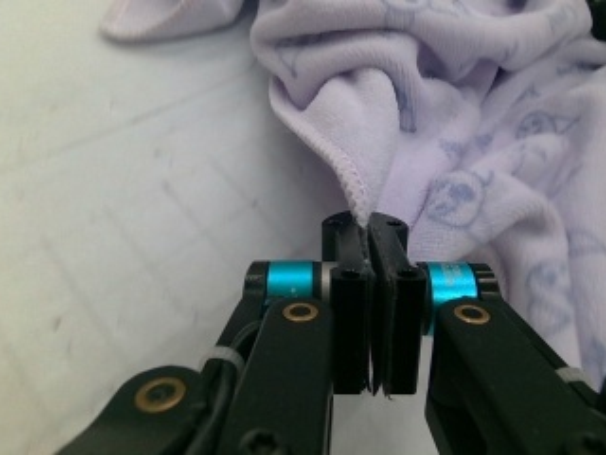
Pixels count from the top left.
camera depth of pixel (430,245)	12.8 cm
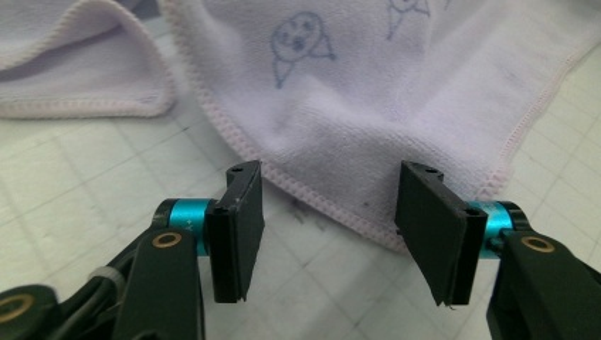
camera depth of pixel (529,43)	20.1 cm
